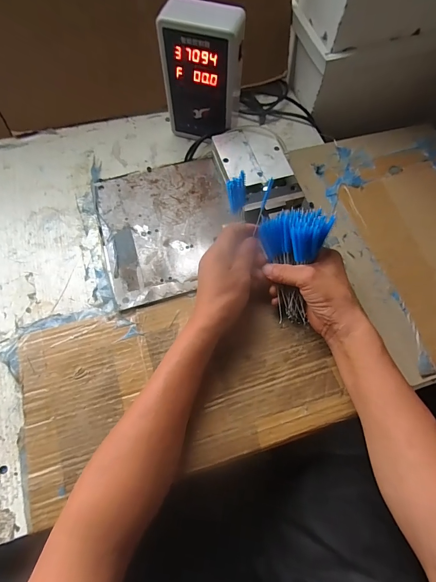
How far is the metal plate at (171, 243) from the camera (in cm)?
49.0
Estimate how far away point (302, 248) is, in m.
0.38
